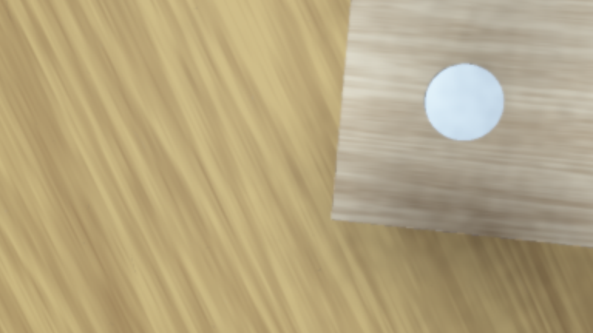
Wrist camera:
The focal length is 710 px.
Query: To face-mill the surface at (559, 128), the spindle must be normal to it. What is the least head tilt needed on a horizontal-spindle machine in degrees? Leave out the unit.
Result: 90
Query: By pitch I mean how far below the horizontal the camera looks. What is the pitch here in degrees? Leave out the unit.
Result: 77
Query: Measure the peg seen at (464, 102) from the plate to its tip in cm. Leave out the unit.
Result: 0.7
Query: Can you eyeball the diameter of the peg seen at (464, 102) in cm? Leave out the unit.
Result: 3.3
